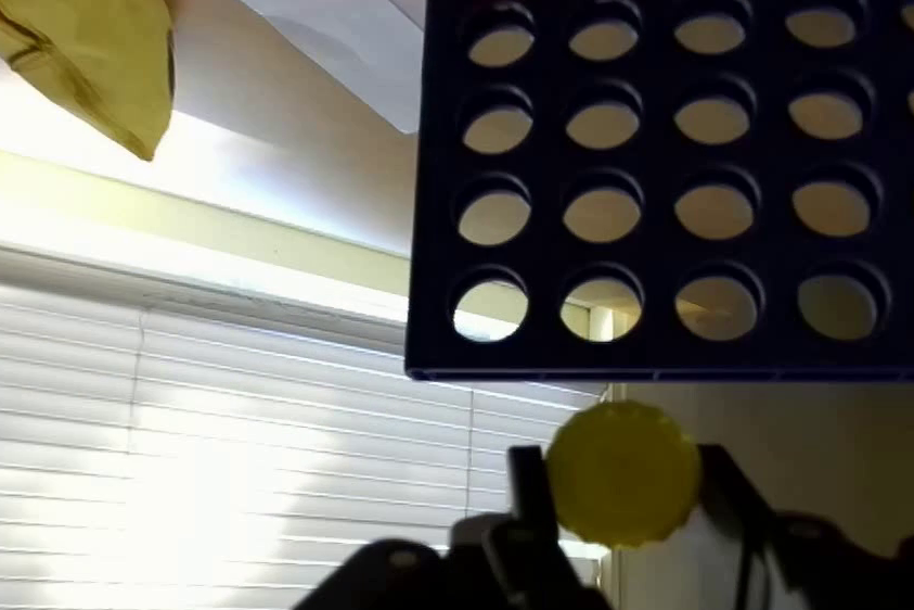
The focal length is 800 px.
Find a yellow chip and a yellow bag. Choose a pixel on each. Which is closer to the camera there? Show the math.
Yellow chip: at (623, 474), depth ≈ 15.8 cm
Yellow bag: at (103, 60), depth ≈ 39.8 cm
Comparison: 15.8 < 39.8
Closer to the camera: yellow chip
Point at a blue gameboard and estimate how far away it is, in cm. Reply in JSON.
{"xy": [770, 162], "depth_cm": 24.0}
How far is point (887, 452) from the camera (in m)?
1.138
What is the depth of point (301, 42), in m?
0.465
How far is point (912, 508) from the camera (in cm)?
114.3
